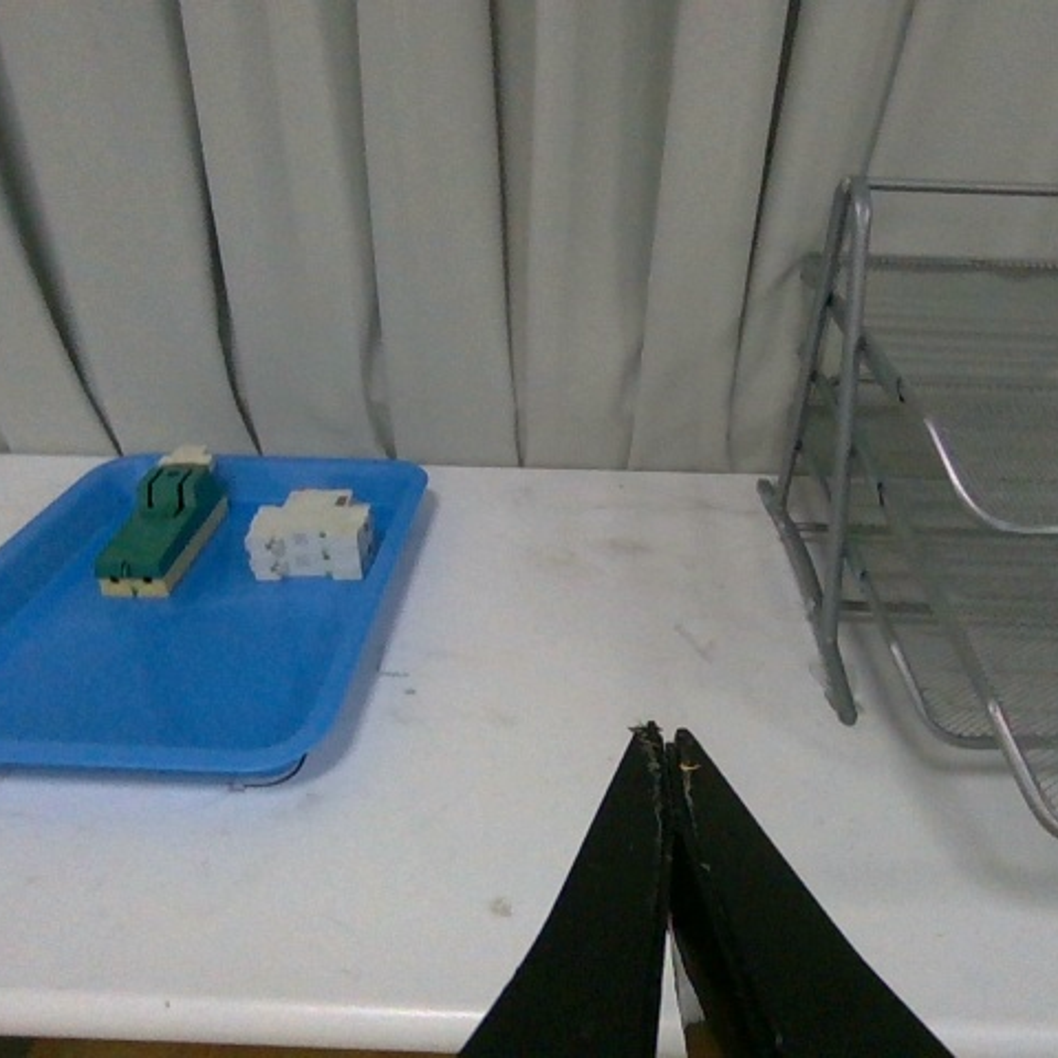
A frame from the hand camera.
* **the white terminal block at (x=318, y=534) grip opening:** 8.3 cm
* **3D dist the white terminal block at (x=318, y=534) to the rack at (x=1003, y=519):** 41.6 cm
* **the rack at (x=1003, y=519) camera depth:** 36.5 cm
